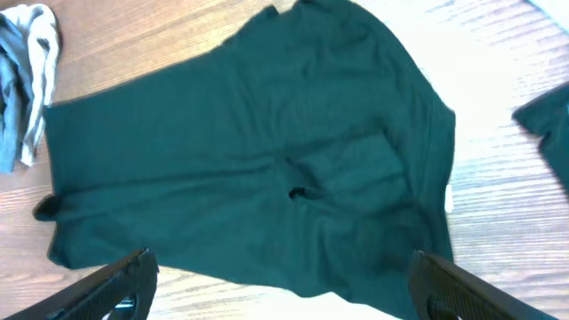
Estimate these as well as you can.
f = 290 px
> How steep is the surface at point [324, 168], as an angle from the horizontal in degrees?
Approx. 0°.
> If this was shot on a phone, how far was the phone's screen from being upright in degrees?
Approx. 69°.
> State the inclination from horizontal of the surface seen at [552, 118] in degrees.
Approx. 11°.
